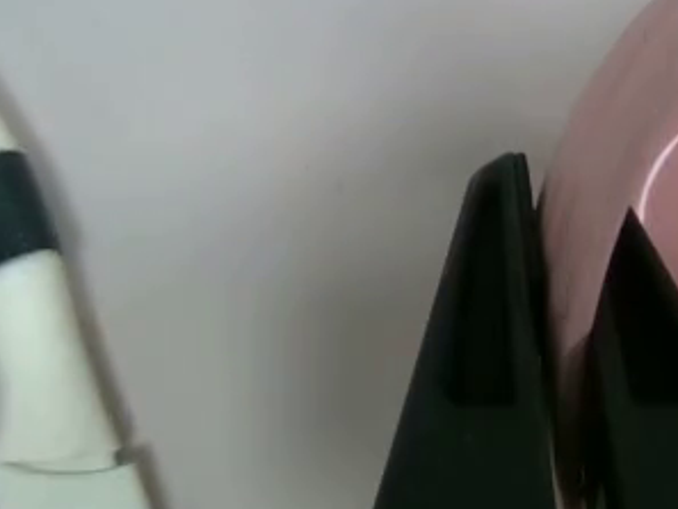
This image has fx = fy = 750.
estimated depth of the spot at pixel (238,332) - 7.8 inches
the spot at pixel (10,144) z distance from camera - 8.1 inches
Euclidean distance the spot at pixel (204,192) to the spot at pixel (567,334) - 5.6 inches
3D distance between the spot at pixel (416,46) and the spot at pixel (455,384) - 6.2 inches
the spot at pixel (416,46) camera distance - 8.6 inches
